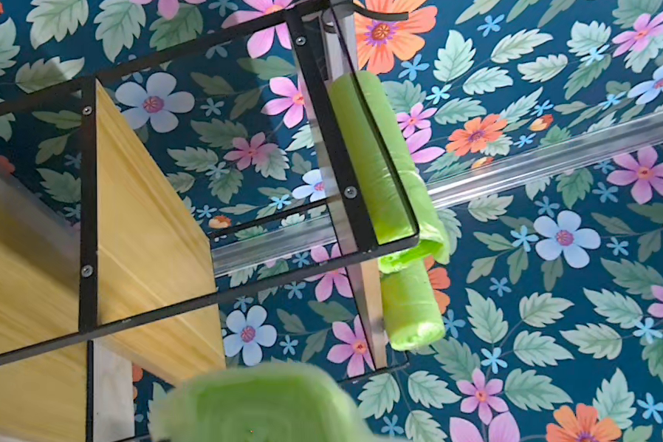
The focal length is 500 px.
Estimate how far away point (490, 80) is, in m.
0.64
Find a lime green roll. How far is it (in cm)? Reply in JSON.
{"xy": [411, 307], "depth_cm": 36.7}
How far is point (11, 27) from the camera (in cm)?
45.5
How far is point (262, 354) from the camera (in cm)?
78.9
